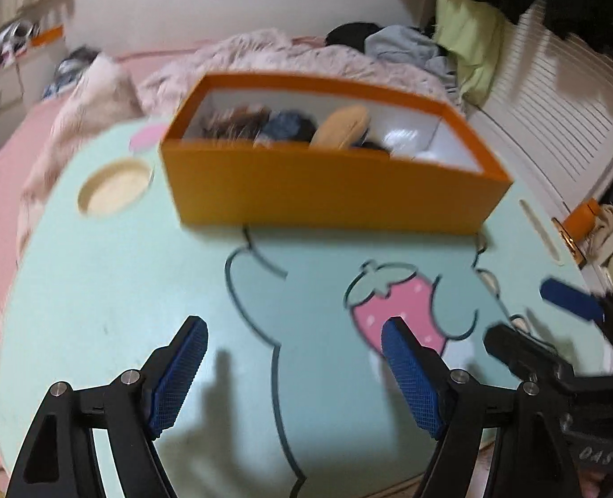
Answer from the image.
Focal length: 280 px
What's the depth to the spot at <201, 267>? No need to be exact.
0.16 m
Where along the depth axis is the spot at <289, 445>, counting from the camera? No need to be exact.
0.11 m
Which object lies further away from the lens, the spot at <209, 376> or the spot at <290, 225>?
The spot at <290, 225>
